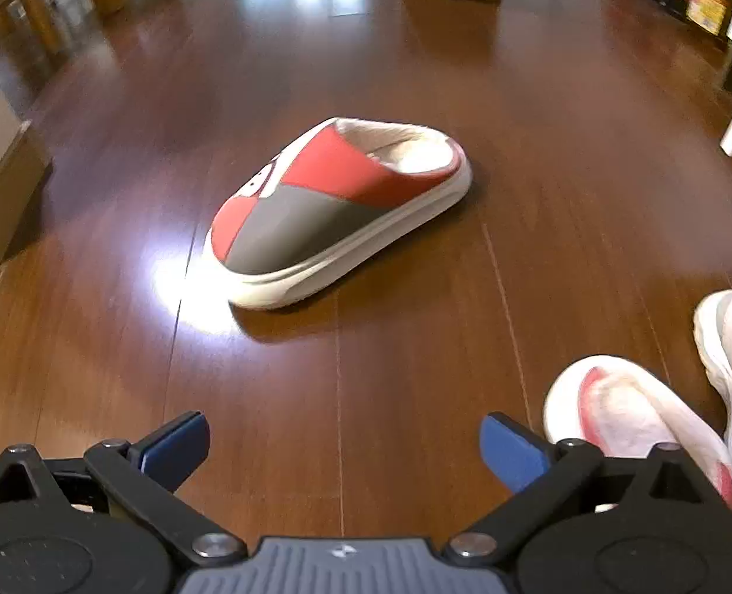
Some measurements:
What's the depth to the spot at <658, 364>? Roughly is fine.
About 33 cm from the camera.
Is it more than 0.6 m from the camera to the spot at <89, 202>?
nope
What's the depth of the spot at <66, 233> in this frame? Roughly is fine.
I'd estimate 44 cm.
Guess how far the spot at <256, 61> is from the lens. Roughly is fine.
62 cm from the camera.
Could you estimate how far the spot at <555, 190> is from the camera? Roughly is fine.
Roughly 44 cm from the viewpoint.
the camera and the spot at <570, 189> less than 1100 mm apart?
yep
